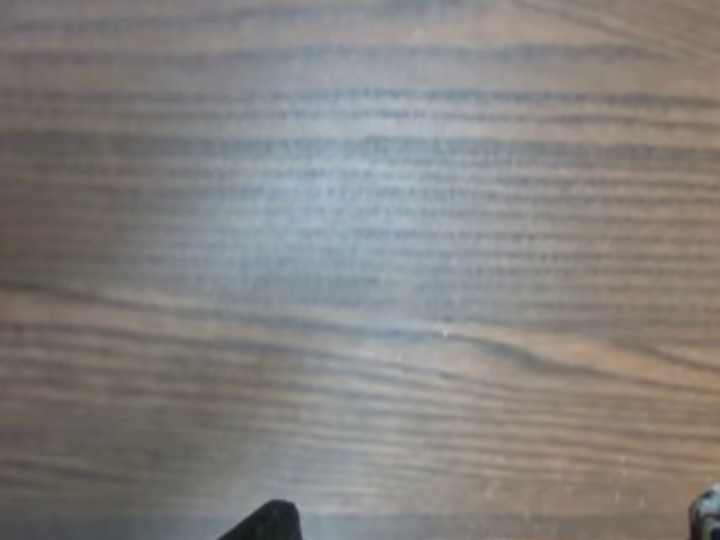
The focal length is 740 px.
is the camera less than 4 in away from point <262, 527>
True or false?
True.
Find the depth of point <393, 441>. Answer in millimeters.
Approximately 265 mm.
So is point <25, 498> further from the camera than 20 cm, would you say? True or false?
True.
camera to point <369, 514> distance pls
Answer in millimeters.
The camera is 264 mm from point <369, 514>.
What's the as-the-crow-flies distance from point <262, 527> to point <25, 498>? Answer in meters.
About 0.183 m, straight-line.
